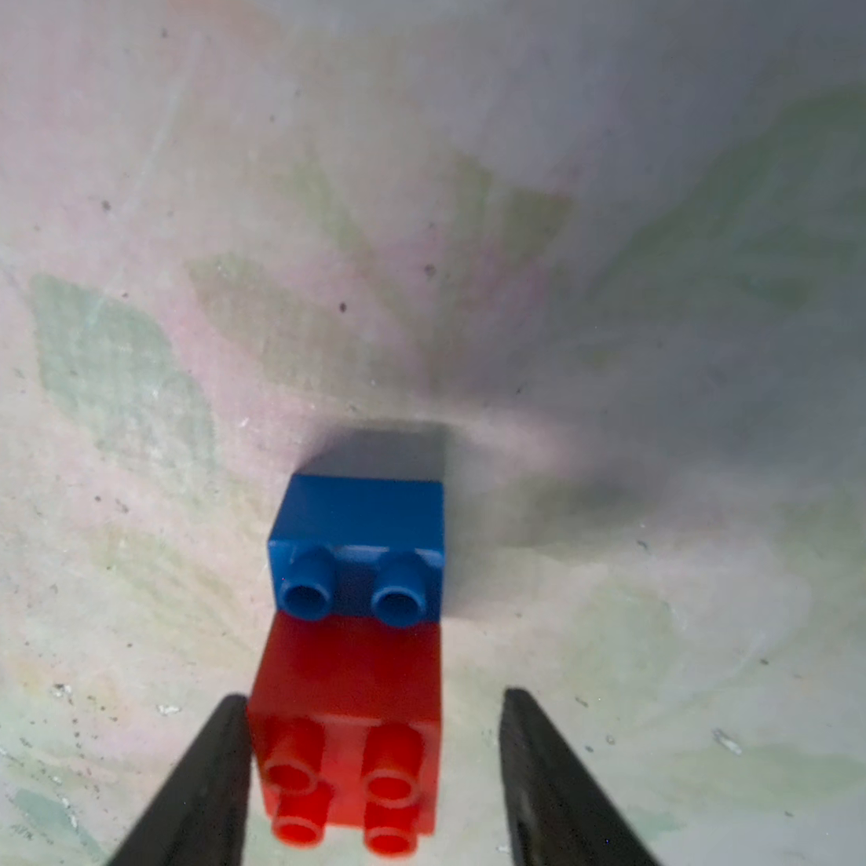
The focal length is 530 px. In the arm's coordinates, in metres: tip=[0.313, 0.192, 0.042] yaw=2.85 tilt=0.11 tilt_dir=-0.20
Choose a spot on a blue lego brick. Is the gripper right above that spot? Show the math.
Blue lego brick: at (358, 534)
Spot straight below the gripper: (362, 707)
Gap right in the picture ≈ -0.002 m
Gap up in the picture ≈ 0.025 m
Picture right, in the arm's axes = (cos(yaw), sin(yaw)) = (cos(2.85), sin(2.85)) = (-0.958, 0.287)
Picture up, in the arm's axes = (-sin(yaw), cos(yaw)) = (-0.287, -0.958)
Move = gap right × picture right + gap up × picture up = -0.002 × (-0.958, 0.287) + 0.025 × (-0.287, -0.958) = (-0.005, -0.025) m
Target = tip + move = (0.313, 0.192) + (-0.005, -0.025) = (0.308, 0.167) m
Length of the move = √((-0.005)² + (-0.025)²) = 0.025 m
Lined up (within 0.02 m)? 0.025 ≥ 0.02, so no
